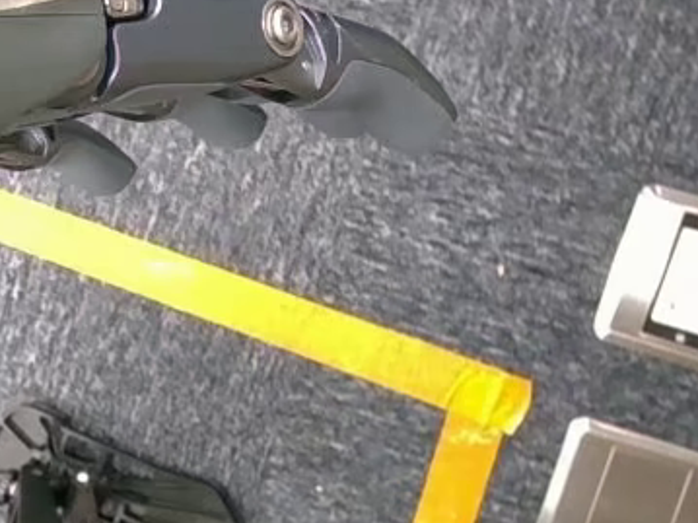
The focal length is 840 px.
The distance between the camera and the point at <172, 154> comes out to 65.0 centimeters.
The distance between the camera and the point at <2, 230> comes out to 67.3 centimeters.
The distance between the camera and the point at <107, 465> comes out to 66.8 centimeters.
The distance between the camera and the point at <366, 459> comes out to 66.0 centimeters.
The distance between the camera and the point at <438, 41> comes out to 61.8 centimeters.
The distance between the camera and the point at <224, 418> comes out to 67.0 centimeters.
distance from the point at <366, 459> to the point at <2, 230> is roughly 35.4 centimeters
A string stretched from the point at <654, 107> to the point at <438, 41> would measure 15.2 centimeters.
